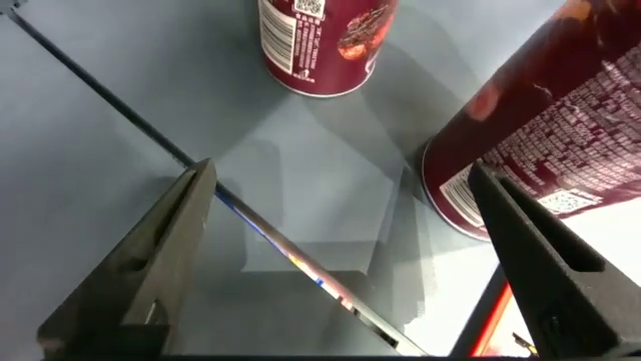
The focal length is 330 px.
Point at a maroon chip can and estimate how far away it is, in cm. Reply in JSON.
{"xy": [322, 34], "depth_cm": 14.0}
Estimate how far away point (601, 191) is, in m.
0.10
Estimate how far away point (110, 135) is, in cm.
16.6
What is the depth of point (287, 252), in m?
0.15
